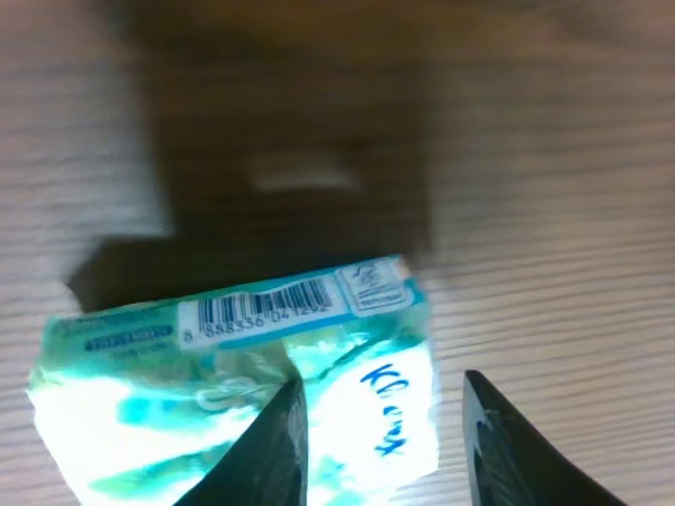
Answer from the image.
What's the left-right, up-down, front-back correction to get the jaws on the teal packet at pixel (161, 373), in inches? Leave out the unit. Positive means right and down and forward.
[-1.5, -0.6, -0.2]
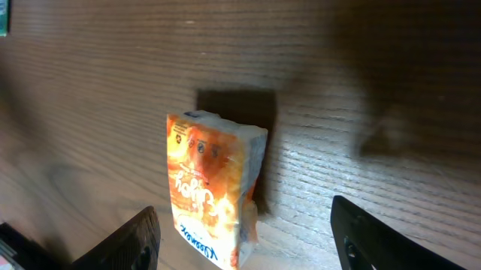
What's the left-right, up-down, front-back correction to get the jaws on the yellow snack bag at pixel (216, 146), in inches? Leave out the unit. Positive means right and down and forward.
[-0.4, -0.9, +0.8]
